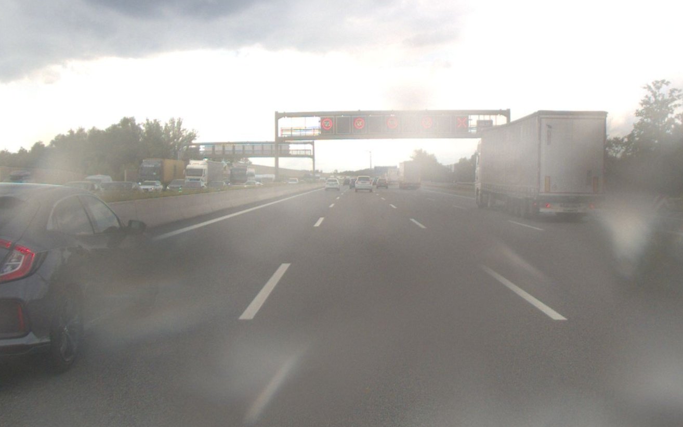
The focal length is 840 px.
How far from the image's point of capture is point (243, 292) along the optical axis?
37.6 ft

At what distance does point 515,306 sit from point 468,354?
3.10 m

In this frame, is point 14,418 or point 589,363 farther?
point 589,363

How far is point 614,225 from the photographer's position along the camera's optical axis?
28806 mm

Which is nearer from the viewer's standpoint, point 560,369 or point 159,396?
point 159,396

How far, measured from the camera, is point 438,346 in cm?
774

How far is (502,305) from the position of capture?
10371 mm

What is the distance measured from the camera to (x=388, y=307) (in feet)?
32.9

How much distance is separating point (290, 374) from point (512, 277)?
7.22 m

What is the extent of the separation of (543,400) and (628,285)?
22.6 feet

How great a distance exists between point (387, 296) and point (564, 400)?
17.2 ft

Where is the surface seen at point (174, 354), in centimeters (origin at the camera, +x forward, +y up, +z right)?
(743, -117, -146)

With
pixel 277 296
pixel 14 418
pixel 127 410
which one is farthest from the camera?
pixel 277 296

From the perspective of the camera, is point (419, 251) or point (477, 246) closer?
point (419, 251)

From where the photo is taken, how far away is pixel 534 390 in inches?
248

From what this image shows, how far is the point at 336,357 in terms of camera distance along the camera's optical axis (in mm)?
7392

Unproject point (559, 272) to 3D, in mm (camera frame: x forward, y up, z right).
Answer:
(14003, -949, 3652)

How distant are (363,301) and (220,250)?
7.99m

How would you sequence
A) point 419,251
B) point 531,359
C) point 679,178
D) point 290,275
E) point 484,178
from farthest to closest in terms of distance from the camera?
point 679,178, point 484,178, point 419,251, point 290,275, point 531,359

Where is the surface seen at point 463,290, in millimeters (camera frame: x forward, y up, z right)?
(11764, -1026, 1707)

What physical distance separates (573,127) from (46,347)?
26238 mm

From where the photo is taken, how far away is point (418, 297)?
35.6 feet

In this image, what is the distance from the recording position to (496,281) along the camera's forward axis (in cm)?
1280
